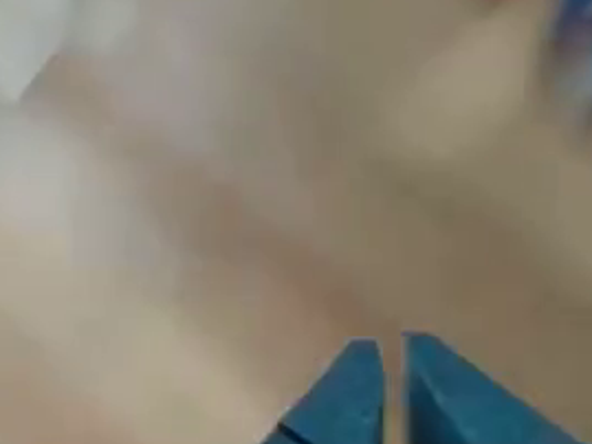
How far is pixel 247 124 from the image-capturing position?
31.7 cm

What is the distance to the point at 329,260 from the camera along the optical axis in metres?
0.30

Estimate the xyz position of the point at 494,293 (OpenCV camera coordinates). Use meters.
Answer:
(0.079, 0.029, 0.281)

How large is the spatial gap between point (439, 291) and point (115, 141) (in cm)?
15.9

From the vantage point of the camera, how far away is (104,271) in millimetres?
316

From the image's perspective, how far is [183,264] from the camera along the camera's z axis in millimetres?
309

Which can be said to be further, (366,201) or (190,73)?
(190,73)

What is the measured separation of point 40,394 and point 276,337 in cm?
10.6

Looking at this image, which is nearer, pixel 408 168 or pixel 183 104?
pixel 408 168

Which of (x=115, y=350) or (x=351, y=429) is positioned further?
(x=115, y=350)

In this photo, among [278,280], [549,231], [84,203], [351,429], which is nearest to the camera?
[351,429]

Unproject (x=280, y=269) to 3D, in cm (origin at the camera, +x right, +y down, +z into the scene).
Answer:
(-0.6, 2.0, 30.0)

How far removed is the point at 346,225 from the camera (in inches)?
11.76

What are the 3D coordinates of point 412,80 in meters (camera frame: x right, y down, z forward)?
(0.043, -0.051, 0.260)

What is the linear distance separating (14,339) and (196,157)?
0.11m

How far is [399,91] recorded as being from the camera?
0.26m

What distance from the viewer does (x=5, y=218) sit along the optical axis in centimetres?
33.1

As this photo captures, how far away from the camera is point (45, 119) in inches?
13.29

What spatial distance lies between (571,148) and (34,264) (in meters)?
0.23

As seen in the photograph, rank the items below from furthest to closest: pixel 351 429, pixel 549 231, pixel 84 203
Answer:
pixel 84 203
pixel 549 231
pixel 351 429

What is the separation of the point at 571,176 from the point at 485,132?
33 mm

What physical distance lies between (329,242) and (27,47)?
0.18 metres

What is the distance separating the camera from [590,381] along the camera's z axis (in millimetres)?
266
